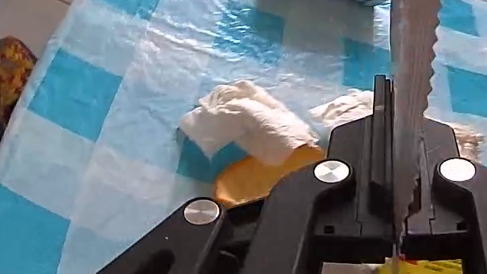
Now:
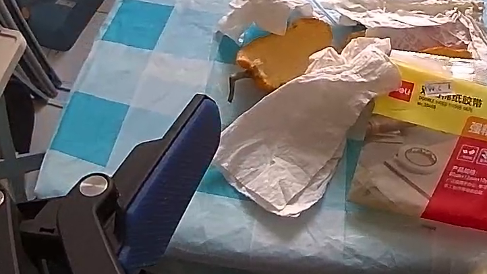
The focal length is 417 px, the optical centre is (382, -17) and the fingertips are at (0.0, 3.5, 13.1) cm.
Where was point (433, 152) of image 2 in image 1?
out of view
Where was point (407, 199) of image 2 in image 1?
out of view
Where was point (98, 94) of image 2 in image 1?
[29, 195]
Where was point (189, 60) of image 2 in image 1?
[143, 165]
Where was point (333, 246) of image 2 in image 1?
out of view
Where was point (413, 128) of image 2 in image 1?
out of view
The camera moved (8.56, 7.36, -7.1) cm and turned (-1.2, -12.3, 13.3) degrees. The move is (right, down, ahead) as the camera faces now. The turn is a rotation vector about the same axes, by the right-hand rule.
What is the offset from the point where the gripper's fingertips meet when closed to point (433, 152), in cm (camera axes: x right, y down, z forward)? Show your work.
Match in image 1: out of view, so can't triangulate
Depth ≈ 25.0 cm
Right of the camera ≈ 3.2 cm
Down from the camera ≈ 10.8 cm
Offset = (right, down, depth) − fingertips = (3.2, 10.8, 25.0) − (0.0, 3.5, 13.1) = (3.2, 7.3, 11.9) cm
Between the fingers? no
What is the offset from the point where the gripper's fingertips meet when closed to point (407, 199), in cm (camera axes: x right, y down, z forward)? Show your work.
Match in image 1: out of view, so can't triangulate
Depth ≈ 22.9 cm
Right of the camera ≈ 1.5 cm
Down from the camera ≈ 13.2 cm
Offset = (right, down, depth) − fingertips = (1.5, 13.2, 22.9) − (0.0, 3.5, 13.1) = (1.5, 9.7, 9.8) cm
Between the fingers? no
